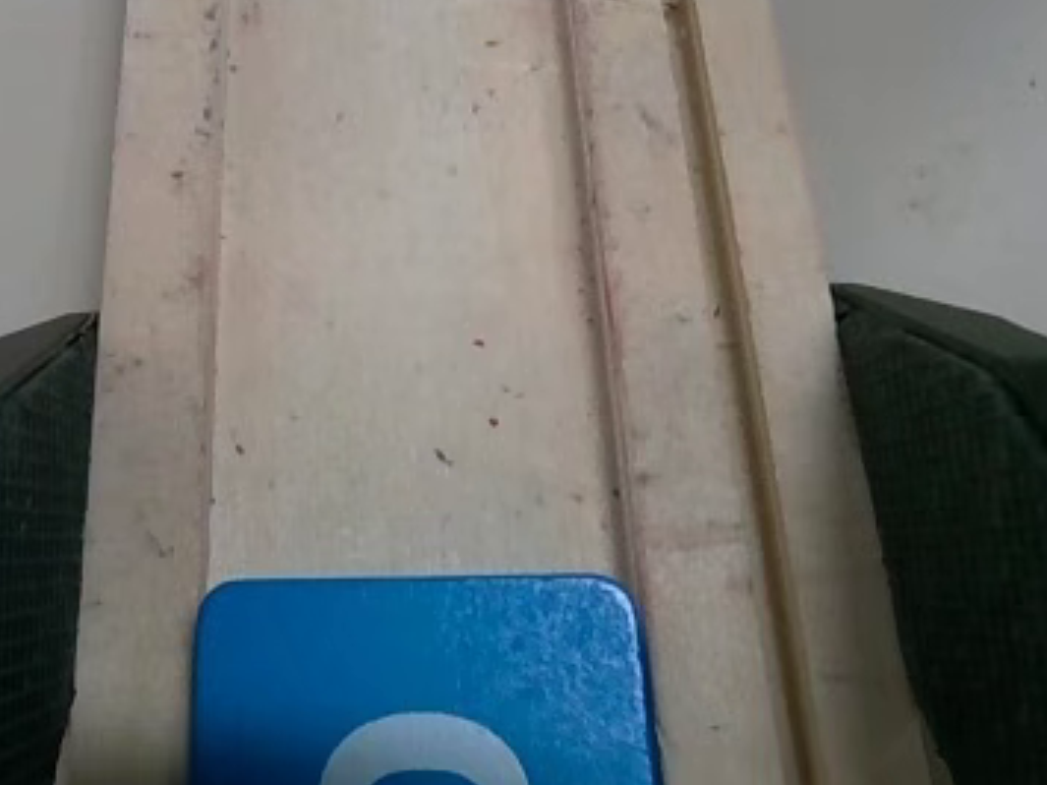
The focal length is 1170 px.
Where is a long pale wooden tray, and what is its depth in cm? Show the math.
Pixel: (470, 296)
Edge pixels: (101, 337), (833, 337)
Size in pixels = 833 - 101 = 732 px
Actual size ≈ 6.2 cm
Distance from the camera = focal length · actual size / size in pixels = 1170 · 6.2 / 732 = 9.9 cm
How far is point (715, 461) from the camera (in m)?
0.10
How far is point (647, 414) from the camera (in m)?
0.10
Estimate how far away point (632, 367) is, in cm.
9.9
